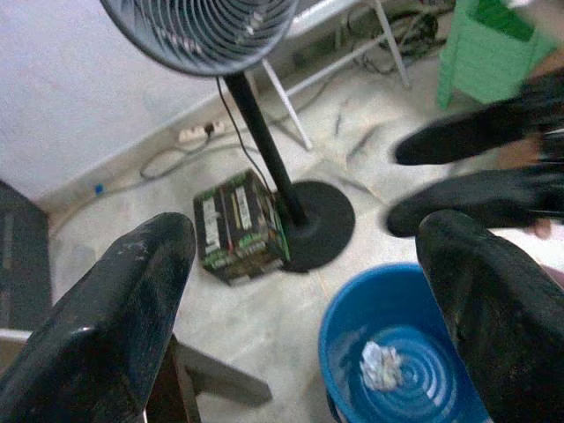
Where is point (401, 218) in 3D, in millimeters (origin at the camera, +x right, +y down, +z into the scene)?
(55, 3, 169)

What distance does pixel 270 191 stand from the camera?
0.970 m

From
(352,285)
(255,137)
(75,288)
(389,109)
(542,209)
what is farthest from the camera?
(389,109)

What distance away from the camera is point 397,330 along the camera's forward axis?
74.9 cm

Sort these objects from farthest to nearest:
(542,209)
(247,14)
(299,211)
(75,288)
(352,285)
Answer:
1. (299,211)
2. (352,285)
3. (247,14)
4. (542,209)
5. (75,288)

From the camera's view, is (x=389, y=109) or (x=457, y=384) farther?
(x=389, y=109)

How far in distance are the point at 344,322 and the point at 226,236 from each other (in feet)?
1.119

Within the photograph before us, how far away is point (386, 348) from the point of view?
28.98 inches

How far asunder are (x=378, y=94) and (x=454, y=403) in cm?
89.8

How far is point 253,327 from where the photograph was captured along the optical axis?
2.791ft

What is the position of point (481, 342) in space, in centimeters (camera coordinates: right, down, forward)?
(4.1, 2.7, 7.4)

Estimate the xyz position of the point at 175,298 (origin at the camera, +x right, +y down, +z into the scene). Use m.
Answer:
(-0.027, 0.021, 0.089)

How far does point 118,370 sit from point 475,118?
0.741 ft

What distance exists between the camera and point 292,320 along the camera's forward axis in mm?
838

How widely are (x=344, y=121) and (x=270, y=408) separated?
834 mm

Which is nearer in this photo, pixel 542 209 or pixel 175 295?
pixel 175 295

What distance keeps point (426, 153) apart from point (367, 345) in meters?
0.607

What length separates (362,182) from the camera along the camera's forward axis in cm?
99.2

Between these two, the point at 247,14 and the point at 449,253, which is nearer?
the point at 449,253

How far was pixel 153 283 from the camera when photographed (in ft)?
0.237

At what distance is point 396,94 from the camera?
1.146 metres

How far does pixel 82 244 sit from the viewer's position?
112.5 cm

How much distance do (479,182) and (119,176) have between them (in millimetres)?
1295
